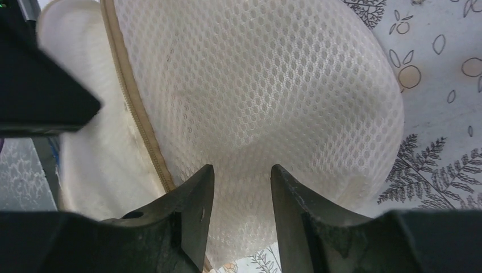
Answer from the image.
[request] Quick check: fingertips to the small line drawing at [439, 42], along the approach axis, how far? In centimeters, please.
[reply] 2.8 centimeters
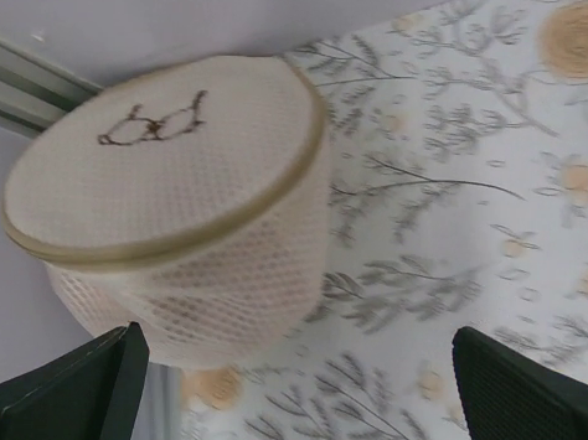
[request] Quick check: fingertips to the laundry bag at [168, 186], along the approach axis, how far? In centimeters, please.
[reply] 8.7 centimeters
